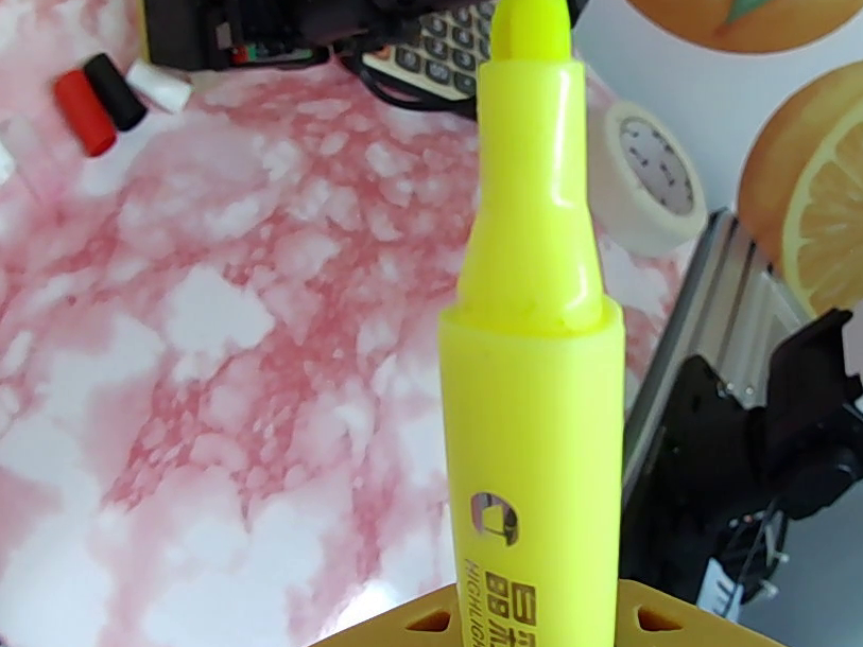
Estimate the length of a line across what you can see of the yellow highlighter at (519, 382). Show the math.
True span: about 1.4 cm
Endpoints: (442, 382), (624, 382)
Span in the image = 624 - 442 = 182 px
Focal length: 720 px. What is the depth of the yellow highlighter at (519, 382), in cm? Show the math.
Distance from the camera = focal length * true span / span in the image = 720 * 1.4 / 182 = 5.5 cm
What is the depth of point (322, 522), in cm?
26.0
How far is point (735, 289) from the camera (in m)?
0.60
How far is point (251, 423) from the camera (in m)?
0.26
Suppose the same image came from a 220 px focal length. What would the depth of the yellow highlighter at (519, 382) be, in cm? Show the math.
Distance from the camera = focal length * true span / span in the image = 220 * 1.4 / 182 = 1.7 cm
